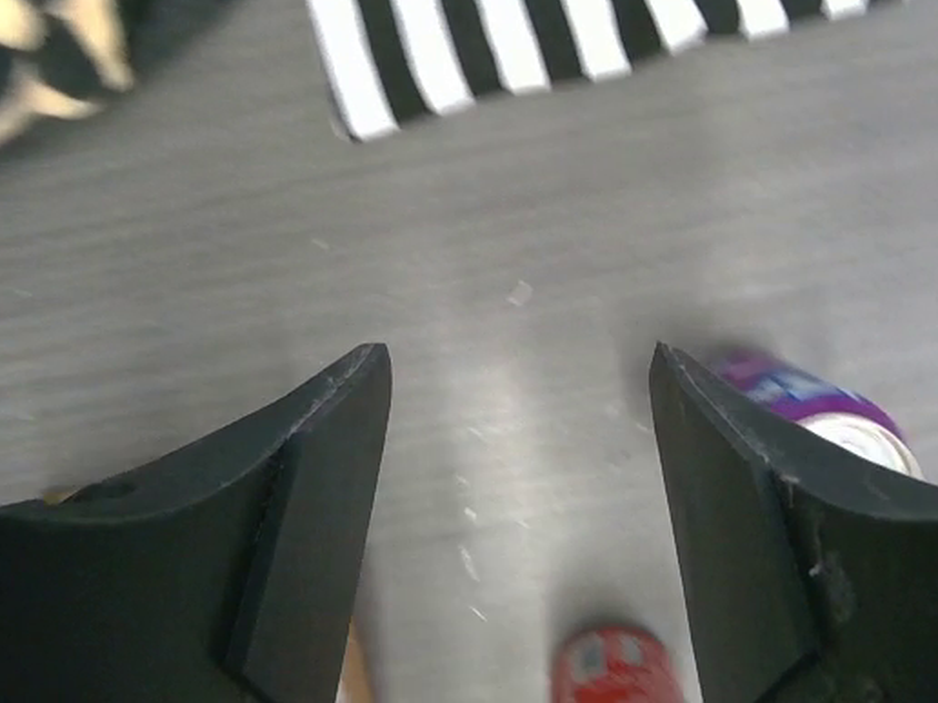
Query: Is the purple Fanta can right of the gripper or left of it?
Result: right
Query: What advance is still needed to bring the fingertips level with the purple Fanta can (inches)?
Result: 1.8 in
